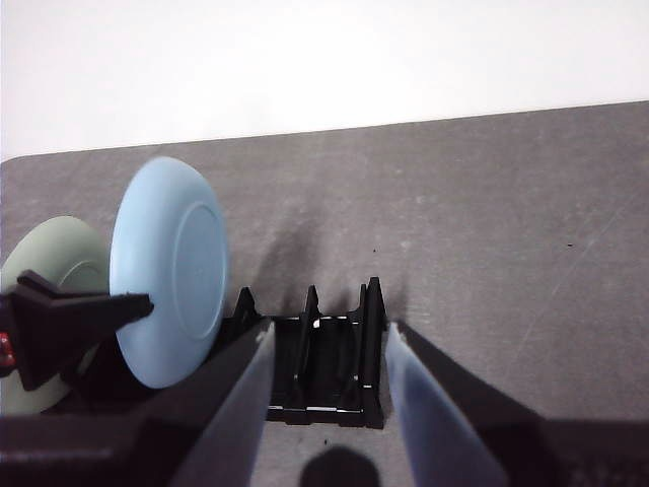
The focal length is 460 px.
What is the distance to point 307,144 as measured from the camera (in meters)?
0.775

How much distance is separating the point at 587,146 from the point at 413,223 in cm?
27.5

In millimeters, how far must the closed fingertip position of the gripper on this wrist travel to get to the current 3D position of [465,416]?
59

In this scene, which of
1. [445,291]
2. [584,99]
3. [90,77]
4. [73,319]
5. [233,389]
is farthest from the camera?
[90,77]

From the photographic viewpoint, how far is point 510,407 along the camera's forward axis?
0.274ft

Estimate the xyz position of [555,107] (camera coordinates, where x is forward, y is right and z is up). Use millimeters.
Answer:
(724, 351, 213)

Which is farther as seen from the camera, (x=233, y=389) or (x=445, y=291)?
(x=445, y=291)

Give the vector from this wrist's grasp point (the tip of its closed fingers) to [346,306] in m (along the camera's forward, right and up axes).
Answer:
(0.396, 0.016, -0.049)

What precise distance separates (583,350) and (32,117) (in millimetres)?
973

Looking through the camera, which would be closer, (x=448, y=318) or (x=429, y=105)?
(x=448, y=318)

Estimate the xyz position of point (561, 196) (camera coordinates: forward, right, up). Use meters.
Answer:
(0.585, 0.291, 0.058)

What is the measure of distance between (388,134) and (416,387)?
2.264 ft

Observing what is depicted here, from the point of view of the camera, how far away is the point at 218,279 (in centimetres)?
44.2

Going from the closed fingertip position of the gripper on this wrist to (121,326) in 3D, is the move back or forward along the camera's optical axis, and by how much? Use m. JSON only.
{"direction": "forward", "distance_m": 0.182}

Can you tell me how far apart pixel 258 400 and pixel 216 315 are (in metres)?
0.342

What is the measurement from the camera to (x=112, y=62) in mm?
768

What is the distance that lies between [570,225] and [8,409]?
62.1 centimetres

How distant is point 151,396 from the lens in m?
0.476

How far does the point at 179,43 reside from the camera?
0.731 metres

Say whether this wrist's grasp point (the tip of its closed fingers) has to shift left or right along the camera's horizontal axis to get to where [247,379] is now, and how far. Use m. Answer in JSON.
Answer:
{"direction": "left", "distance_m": 0.018}

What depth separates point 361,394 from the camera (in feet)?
1.270

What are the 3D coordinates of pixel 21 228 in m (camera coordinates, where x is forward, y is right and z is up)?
(0.750, -0.508, 0.022)

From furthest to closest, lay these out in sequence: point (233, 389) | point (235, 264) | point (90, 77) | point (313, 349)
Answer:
point (90, 77) → point (235, 264) → point (313, 349) → point (233, 389)

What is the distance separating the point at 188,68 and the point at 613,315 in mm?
700

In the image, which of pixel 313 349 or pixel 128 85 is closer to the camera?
pixel 313 349

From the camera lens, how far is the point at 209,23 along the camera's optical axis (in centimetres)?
70.4

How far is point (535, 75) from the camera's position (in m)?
0.697
